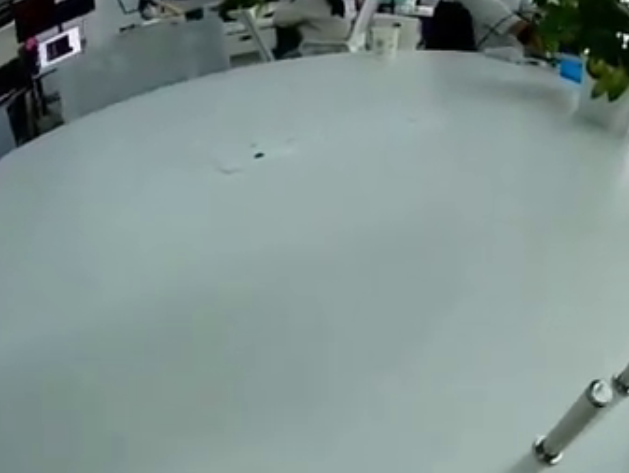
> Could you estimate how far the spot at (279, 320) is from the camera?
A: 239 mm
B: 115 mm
A
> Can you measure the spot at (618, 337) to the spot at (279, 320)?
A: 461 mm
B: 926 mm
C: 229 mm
C
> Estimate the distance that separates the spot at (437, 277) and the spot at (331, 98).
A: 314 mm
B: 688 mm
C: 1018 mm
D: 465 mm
D
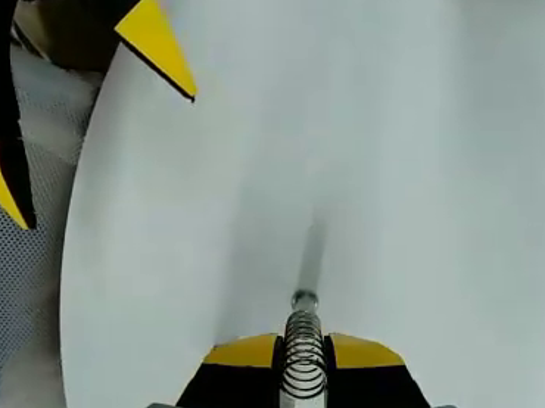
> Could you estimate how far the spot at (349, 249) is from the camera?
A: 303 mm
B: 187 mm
B
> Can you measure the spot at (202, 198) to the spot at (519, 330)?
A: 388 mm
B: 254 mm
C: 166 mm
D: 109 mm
B
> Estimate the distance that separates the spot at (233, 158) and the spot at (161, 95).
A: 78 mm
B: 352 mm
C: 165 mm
A
